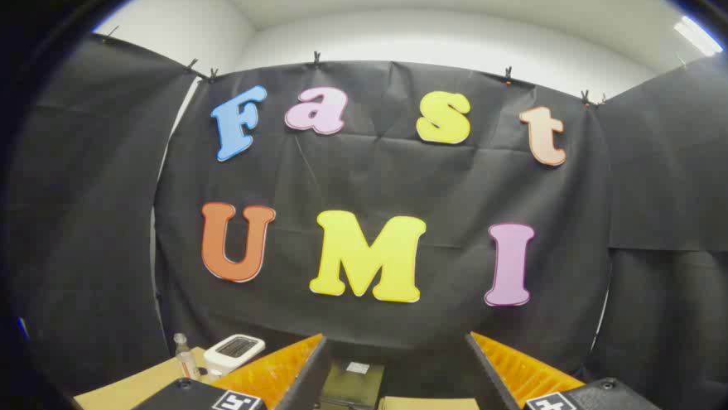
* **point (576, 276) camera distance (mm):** 665
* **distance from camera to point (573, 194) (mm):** 737
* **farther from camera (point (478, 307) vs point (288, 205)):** point (288, 205)
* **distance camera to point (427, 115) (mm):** 897
